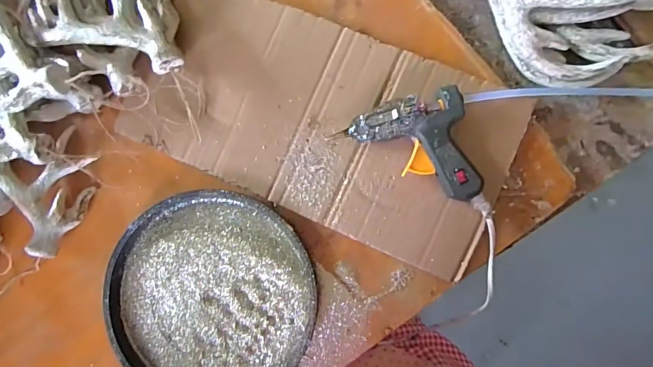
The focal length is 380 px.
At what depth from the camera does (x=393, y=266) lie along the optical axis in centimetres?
41.4

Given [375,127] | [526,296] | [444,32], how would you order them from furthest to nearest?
[526,296] > [444,32] > [375,127]

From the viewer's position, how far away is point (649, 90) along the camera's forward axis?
0.436m

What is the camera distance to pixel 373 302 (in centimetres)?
41.0

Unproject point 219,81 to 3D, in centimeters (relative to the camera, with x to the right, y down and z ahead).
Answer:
(-12.4, -11.6, 43.6)

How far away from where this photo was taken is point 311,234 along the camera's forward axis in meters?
0.416

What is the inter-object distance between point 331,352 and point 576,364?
0.936 metres

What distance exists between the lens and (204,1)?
17.64 inches

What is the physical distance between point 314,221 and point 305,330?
117mm

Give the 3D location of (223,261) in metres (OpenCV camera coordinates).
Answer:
(-0.116, 0.088, 0.414)

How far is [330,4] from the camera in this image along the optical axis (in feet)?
1.465

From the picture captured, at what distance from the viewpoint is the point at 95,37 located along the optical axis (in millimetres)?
381

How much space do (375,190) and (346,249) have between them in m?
0.070

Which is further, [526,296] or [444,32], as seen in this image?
[526,296]

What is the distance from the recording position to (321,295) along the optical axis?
1.364 ft

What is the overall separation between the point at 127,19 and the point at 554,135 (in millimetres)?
469

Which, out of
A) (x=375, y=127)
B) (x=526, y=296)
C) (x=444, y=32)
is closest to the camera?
(x=375, y=127)

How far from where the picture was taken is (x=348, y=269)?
16.30 inches

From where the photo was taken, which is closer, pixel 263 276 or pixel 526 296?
pixel 263 276

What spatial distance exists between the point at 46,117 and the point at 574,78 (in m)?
0.571

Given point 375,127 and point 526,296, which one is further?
point 526,296

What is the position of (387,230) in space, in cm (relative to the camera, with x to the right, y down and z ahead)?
(6.3, 5.1, 41.0)

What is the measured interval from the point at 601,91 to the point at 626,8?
79 mm
